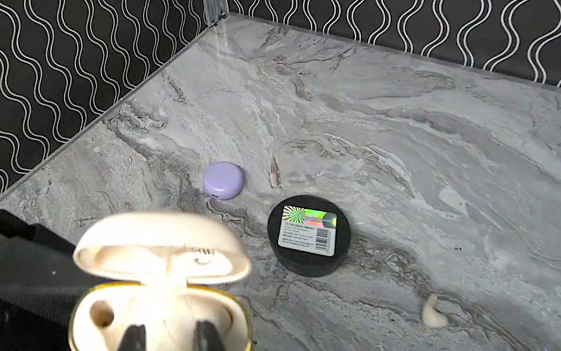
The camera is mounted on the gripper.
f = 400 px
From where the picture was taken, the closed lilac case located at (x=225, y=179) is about 49.5 cm away.
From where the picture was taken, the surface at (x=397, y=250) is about 46.0 cm away.
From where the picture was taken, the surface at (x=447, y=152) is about 54.5 cm away.
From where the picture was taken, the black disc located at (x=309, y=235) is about 44.3 cm away.
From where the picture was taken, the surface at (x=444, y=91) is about 61.8 cm away.
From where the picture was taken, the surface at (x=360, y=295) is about 42.8 cm away.
